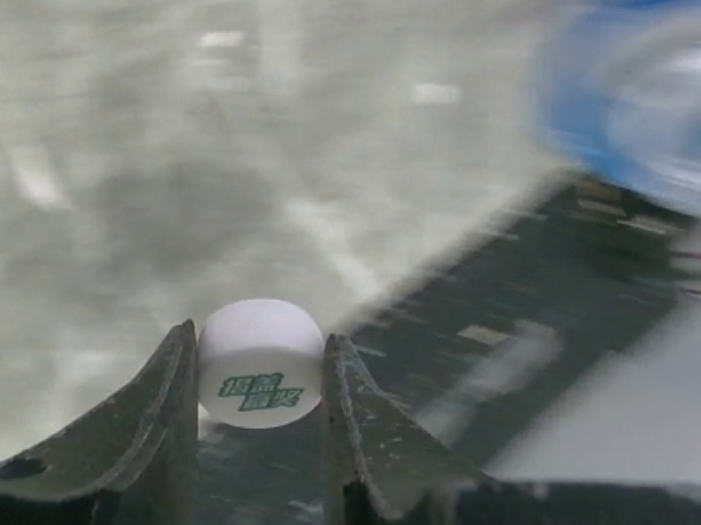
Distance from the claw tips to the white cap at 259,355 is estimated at 1.2 cm.
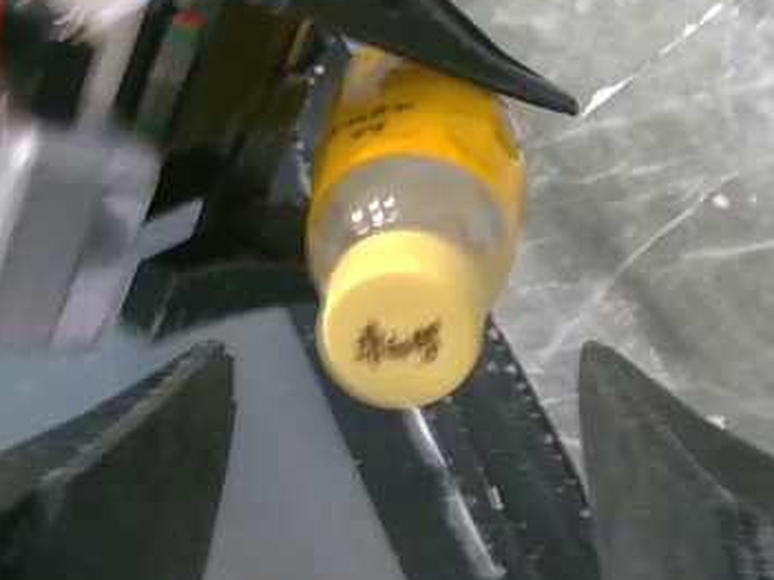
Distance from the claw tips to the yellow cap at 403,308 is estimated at 1.0 cm.
